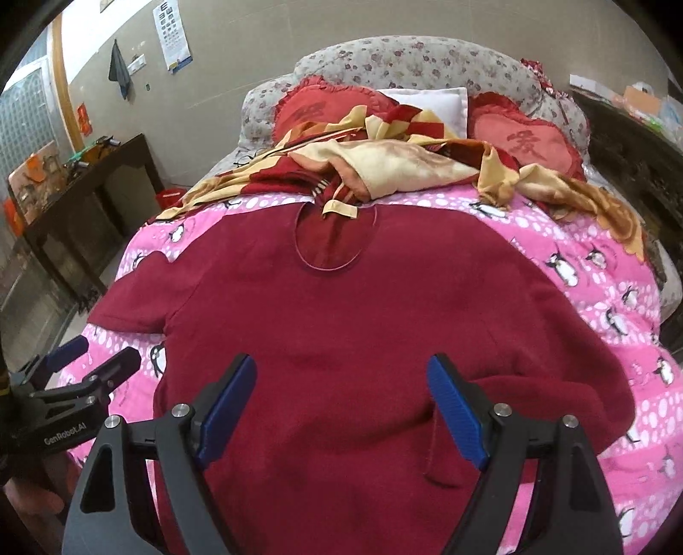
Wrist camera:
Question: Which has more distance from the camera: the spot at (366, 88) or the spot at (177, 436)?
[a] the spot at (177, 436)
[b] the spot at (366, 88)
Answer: [b] the spot at (366, 88)

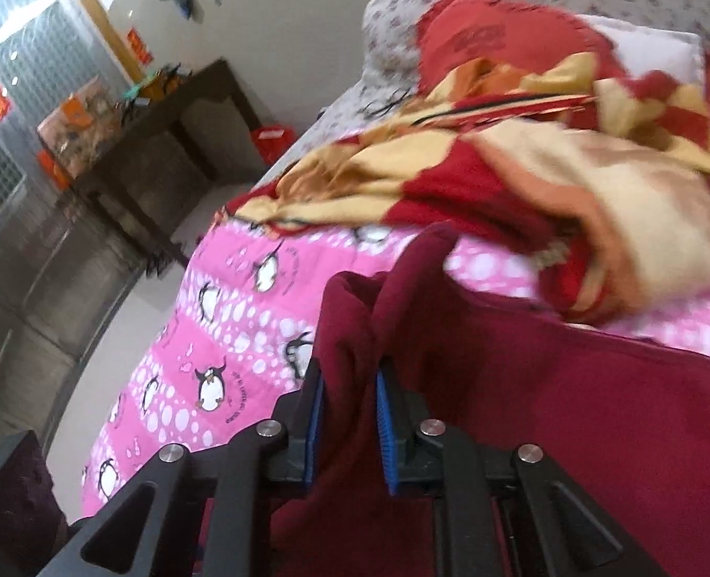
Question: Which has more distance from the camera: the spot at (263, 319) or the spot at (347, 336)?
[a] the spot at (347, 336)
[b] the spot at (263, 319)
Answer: [b] the spot at (263, 319)

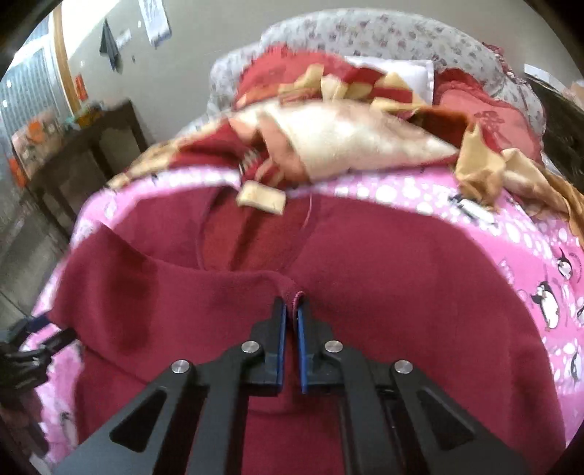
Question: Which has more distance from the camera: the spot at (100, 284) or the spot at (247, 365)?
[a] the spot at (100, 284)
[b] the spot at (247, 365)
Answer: [a] the spot at (100, 284)

